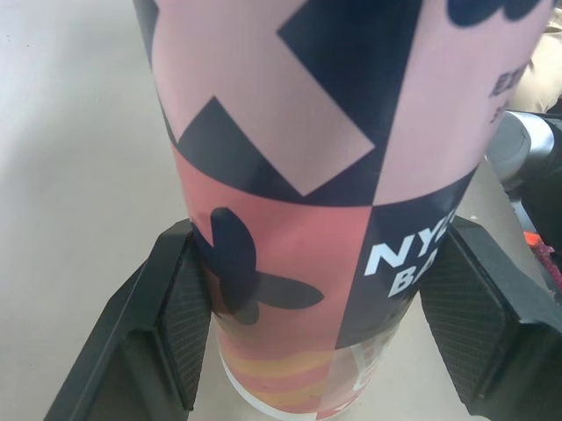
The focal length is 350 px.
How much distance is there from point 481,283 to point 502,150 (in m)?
0.37

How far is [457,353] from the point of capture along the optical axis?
7.0cm

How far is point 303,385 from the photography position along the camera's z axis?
0.271 ft

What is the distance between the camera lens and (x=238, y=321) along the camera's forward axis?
7.4 cm

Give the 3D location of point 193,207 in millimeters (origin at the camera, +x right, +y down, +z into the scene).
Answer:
(-16, 0, 62)

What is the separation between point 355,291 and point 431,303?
2.7 cm

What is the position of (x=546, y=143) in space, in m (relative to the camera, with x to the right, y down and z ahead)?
(0.266, -0.067, 0.342)

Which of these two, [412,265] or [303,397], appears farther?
[303,397]

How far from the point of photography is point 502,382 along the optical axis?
0.200ft

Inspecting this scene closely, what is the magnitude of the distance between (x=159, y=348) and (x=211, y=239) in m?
0.02

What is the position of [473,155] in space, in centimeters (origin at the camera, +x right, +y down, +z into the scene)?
(3.1, -0.9, 5.6)

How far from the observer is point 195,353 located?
71mm

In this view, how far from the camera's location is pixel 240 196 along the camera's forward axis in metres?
0.05

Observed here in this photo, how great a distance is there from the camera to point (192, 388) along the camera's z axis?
70 mm

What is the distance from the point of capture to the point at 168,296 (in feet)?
0.20

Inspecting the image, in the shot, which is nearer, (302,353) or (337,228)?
(337,228)

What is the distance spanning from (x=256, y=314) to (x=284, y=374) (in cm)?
2.3

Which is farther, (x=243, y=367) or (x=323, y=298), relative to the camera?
(x=243, y=367)

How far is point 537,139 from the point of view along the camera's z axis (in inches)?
13.53

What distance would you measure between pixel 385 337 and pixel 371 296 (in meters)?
0.02
